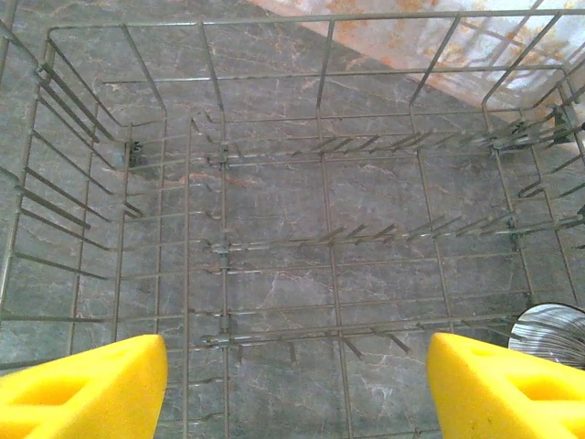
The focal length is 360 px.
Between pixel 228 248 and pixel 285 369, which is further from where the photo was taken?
pixel 228 248

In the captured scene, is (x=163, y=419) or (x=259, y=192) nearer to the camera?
(x=163, y=419)

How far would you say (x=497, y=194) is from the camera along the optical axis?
1.409 feet

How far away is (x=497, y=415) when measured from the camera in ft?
0.21

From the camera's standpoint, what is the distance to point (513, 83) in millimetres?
423

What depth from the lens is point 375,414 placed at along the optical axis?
13.66 inches

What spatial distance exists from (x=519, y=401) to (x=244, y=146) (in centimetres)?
40.8

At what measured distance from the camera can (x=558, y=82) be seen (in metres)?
0.39

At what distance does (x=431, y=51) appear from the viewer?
0.45 meters

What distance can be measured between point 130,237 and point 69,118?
18.1cm

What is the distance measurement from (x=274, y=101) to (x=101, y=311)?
315 mm

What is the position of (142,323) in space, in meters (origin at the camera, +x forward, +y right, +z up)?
(0.367, -0.159, -0.110)

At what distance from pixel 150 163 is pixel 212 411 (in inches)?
11.06

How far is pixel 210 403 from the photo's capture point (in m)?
0.34

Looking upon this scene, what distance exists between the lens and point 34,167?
1.372 ft

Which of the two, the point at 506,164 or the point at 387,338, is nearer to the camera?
the point at 387,338

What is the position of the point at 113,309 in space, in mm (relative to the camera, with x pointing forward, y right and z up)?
(370, -190, -97)

